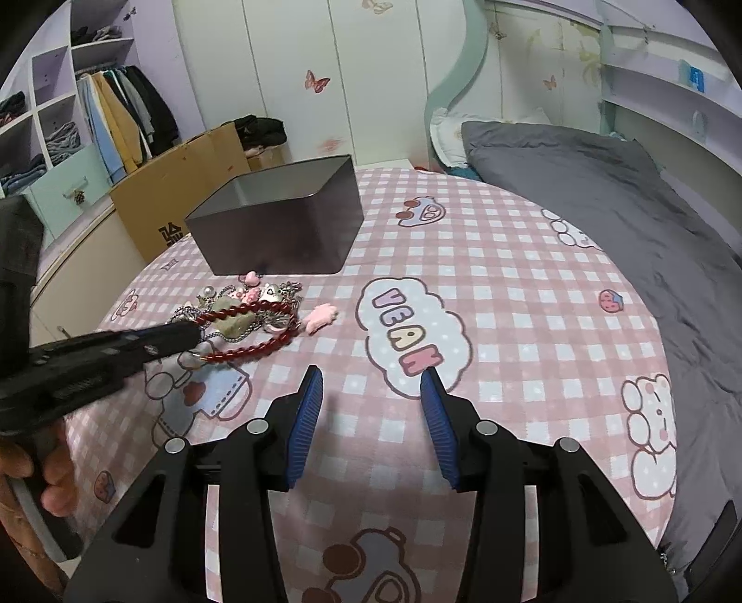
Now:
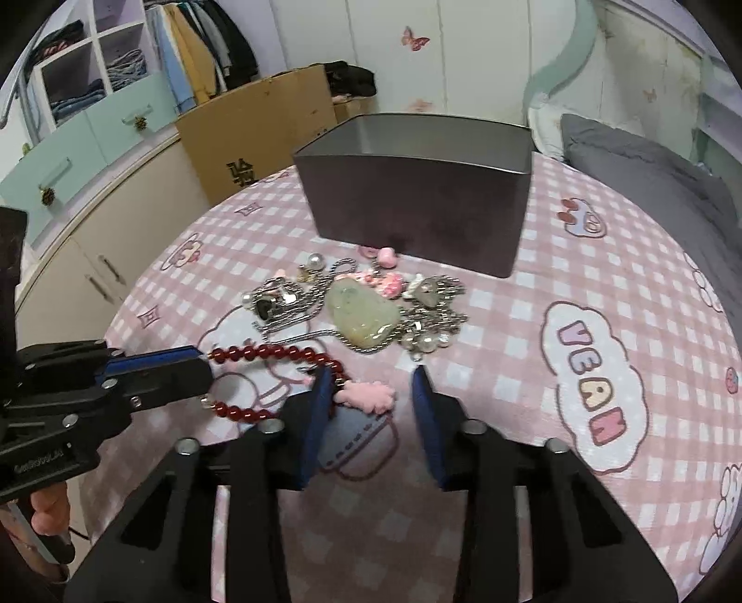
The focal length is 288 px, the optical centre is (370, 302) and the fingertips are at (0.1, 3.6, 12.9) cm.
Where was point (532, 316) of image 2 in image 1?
[352, 294]
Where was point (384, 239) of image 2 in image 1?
[251, 267]
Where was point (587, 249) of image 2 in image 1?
[417, 234]
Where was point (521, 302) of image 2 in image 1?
[344, 286]
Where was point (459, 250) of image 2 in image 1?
[301, 263]
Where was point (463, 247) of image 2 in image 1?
[303, 260]
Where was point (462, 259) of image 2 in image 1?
[304, 268]
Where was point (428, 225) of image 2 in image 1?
[279, 250]
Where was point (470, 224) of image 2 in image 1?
[299, 242]
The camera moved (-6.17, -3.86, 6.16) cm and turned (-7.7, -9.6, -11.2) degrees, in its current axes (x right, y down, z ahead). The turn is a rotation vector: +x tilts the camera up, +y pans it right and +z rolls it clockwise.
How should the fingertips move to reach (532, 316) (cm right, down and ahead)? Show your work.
In image 1: (352, 294)
Lens distortion: too large to triangulate
Estimated depth: about 13.5 cm
Right of the camera: about 8.6 cm
Down from the camera: about 0.7 cm
Offset = (right, down, depth) - fingertips = (8.6, 0.7, 13.5) - (0.1, 3.6, 12.9) = (8.5, -2.9, 0.6) cm
Between the fingers? no
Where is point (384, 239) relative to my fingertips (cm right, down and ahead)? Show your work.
In image 1: (251, 267)
Lens distortion: too large to triangulate
Estimated depth: about 17.8 cm
Right of the camera = (x - centre x) * depth / focal length = (384 - 370) * 17.8 / 288 = 0.9 cm
Down from the camera = (y - centre y) * depth / focal length = (239 - 302) * 17.8 / 288 = -3.9 cm
Offset = (right, down, depth) - fingertips = (0.9, -3.9, 17.8) - (0.1, 3.6, 12.9) = (0.8, -7.5, 4.9) cm
Between the fingers? no
